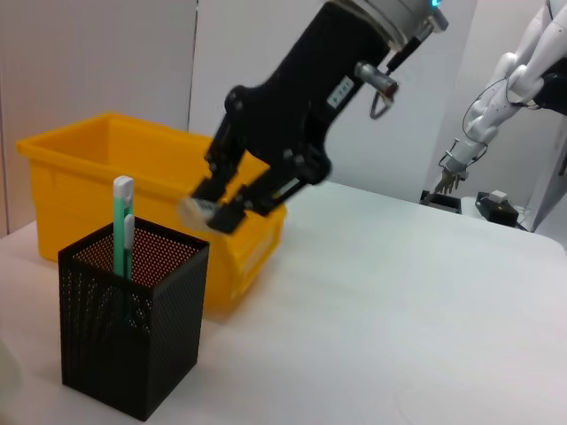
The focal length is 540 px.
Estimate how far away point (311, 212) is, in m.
0.721
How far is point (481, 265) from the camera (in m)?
0.655
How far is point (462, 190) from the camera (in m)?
2.507
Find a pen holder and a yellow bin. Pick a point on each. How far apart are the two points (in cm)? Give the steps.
Pen holder: at (130, 332), depth ≈ 34.4 cm
Yellow bin: at (77, 159), depth ≈ 46.0 cm
Gap across the image ≈ 14.3 cm
Depth gap = 46.0 − 34.4 = 11.6 cm
Straight-line distance = √(gap across the image² + depth gap²) = √(14.3² + 11.6²) = 18.4 cm
